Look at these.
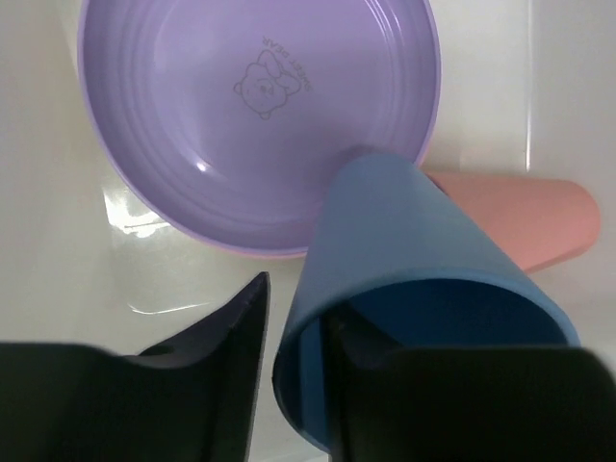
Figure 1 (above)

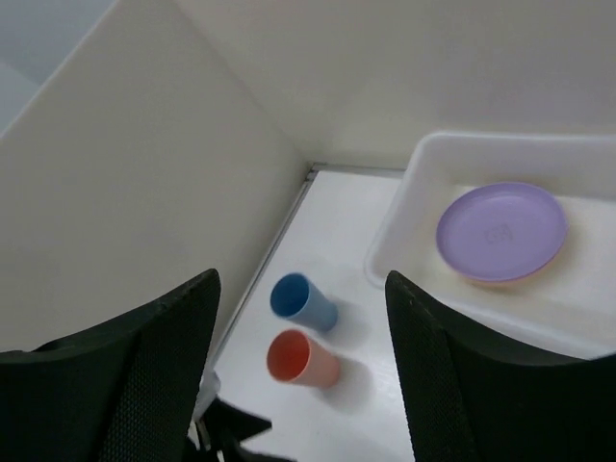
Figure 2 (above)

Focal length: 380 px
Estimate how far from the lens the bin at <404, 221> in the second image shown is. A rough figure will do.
approx. 649 mm
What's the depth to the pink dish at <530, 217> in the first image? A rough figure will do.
approx. 231 mm
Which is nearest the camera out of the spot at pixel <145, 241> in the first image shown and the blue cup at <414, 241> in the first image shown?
the blue cup at <414, 241> in the first image shown
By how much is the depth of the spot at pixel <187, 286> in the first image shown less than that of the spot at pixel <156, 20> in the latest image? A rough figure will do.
398 mm
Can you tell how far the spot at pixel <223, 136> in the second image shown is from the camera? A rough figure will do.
approx. 819 mm
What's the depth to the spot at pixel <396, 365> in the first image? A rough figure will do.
approx. 34 mm
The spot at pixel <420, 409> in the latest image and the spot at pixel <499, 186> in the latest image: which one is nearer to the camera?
the spot at pixel <420, 409> in the latest image
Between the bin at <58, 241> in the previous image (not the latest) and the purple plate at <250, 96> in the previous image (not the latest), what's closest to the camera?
the bin
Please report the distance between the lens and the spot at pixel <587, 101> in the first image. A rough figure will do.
approx. 256 mm
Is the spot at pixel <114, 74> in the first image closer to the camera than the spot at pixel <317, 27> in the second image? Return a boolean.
true
